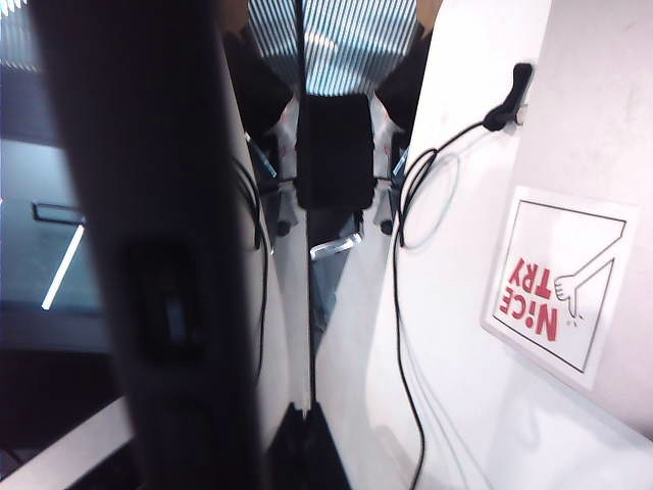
Estimate the camera's range to the spot at pixel (525, 106).
(A) 0.3 ft (B) 0.6 ft (C) 1.0 ft (D) 1.7 ft
C
Work out how far the spot at pixel (474, 256) is from the spot at pixel (5, 341).
(A) 3.2 ft (B) 5.8 ft (C) 10.5 ft
C
Can you tell if the spot at pixel (12, 147) is more than 3.6 ft away from the camera?
(A) Yes (B) No
A
I'd like the distance from the camera to the spot at pixel (474, 256).
(A) 1.2 ft (B) 2.1 ft
A
Where along the depth axis is the spot at pixel (5, 341), counting from the camera?
(A) 18.9 ft (B) 9.0 ft (C) 4.3 ft (D) 39.6 ft
B
Can you tell me which is farther away, the spot at pixel (602, 134) or the spot at pixel (373, 57)?
(A) the spot at pixel (373, 57) (B) the spot at pixel (602, 134)
A
